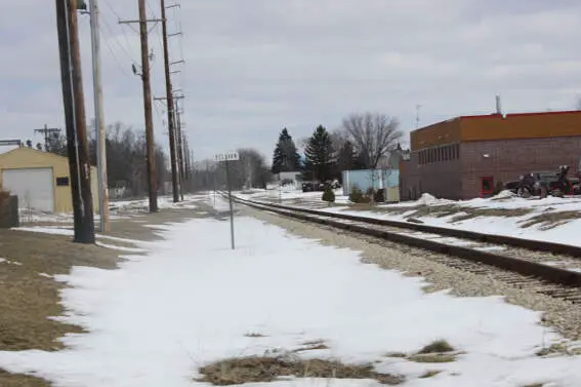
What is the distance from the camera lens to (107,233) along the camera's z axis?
24.3m

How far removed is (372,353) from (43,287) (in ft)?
18.6

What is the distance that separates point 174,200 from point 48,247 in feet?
167

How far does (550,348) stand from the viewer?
6.78 m

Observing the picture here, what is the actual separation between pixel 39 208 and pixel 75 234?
32616 mm

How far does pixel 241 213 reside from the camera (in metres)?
52.0

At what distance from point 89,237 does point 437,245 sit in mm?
7986

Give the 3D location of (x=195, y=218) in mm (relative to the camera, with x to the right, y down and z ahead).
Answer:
(-5219, 1352, 44789)

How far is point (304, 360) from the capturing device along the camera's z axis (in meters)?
7.16

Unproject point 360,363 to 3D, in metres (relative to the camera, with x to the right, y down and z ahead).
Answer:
(0.60, 1.47, 6.99)

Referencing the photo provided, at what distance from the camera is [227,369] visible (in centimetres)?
681

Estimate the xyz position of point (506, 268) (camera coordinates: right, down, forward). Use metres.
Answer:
(3.58, 1.24, 13.40)

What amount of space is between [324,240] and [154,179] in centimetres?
2219

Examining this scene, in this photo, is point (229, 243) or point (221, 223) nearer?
point (229, 243)

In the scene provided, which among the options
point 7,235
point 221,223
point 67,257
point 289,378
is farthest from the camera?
point 221,223

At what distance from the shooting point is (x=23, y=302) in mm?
9712

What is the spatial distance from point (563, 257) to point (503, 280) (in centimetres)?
354

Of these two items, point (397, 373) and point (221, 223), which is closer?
point (397, 373)

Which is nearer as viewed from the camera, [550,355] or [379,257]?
[550,355]

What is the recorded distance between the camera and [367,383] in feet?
20.3

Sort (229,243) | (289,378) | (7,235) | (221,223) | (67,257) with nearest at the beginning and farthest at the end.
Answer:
(289,378)
(67,257)
(7,235)
(229,243)
(221,223)

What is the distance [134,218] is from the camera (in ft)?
129

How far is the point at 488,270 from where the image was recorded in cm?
1337
